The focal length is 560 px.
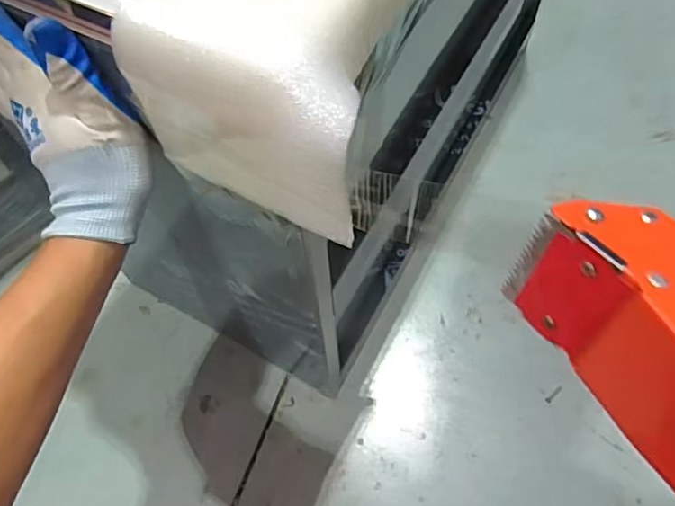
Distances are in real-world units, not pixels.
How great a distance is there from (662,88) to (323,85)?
93.2 centimetres

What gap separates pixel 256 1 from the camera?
25.3 centimetres

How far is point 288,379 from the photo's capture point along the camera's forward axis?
2.521 ft

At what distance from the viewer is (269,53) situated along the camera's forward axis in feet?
0.80

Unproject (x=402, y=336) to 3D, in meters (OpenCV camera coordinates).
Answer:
(0.087, 0.111, 0.791)

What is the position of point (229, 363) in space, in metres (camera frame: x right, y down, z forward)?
(-0.150, 0.148, 0.772)

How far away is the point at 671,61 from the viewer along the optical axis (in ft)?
3.25

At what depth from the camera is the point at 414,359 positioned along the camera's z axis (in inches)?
30.54

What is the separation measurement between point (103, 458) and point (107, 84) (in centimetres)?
56.5

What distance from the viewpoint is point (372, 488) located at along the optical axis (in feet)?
2.31

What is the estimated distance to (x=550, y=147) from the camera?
36.07 inches

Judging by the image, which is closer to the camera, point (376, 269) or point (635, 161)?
point (376, 269)

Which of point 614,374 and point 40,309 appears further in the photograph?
point 40,309

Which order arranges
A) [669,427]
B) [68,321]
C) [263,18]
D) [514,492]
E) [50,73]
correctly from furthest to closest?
1. [514,492]
2. [68,321]
3. [50,73]
4. [263,18]
5. [669,427]

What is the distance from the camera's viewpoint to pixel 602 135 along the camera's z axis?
0.92 m

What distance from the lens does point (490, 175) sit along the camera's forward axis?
89.9cm

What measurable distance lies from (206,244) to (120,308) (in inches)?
15.03

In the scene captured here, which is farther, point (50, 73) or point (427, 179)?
point (427, 179)

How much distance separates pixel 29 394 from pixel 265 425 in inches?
17.81

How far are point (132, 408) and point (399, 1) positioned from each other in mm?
650

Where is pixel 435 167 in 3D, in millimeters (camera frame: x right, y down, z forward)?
(141, -128, 818)

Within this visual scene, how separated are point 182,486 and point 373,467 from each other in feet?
0.77

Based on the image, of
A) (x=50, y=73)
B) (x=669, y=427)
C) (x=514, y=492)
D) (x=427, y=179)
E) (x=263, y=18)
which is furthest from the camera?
(x=427, y=179)
